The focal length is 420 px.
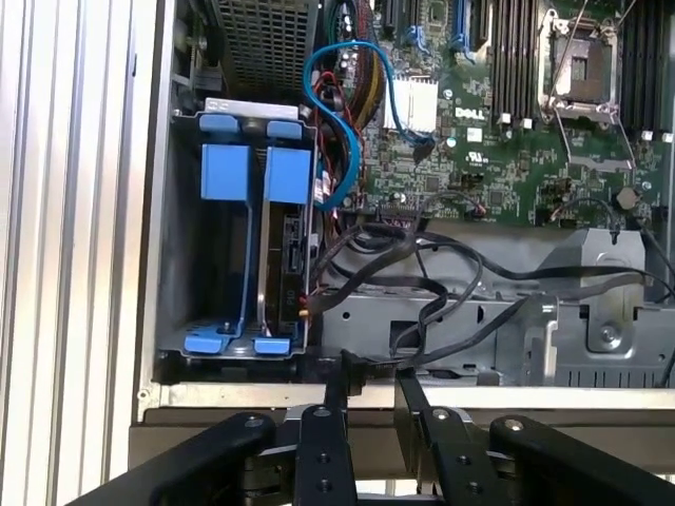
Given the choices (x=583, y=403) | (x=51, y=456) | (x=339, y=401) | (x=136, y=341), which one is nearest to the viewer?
(x=339, y=401)

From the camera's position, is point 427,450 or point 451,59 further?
point 451,59

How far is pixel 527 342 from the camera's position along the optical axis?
0.237 metres

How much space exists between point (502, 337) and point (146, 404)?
20.7 centimetres

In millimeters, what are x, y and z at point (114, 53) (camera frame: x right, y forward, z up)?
(-184, 341, 170)

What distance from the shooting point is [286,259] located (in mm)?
205

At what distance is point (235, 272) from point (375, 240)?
4.59 inches

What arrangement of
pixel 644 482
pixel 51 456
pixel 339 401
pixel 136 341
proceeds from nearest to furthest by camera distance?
1. pixel 644 482
2. pixel 339 401
3. pixel 136 341
4. pixel 51 456

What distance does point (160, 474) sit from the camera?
0.262ft

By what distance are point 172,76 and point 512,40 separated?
0.986ft

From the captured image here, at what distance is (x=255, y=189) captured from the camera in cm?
21.4

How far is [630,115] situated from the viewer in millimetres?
370

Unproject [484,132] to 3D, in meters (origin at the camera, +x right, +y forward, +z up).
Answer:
(0.127, 0.359, 0.109)

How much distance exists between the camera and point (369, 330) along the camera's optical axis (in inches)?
10.41

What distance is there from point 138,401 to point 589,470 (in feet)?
0.557

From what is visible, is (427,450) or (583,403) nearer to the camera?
(427,450)

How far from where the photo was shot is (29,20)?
1.081 feet

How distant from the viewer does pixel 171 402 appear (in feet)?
0.597

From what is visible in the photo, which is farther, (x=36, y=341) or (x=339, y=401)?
(x=36, y=341)

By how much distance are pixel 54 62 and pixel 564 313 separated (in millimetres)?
433

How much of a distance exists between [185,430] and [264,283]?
0.245 feet

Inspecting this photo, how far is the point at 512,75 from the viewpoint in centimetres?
35.9

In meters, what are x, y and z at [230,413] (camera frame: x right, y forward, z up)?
(-0.047, 0.184, -0.069)
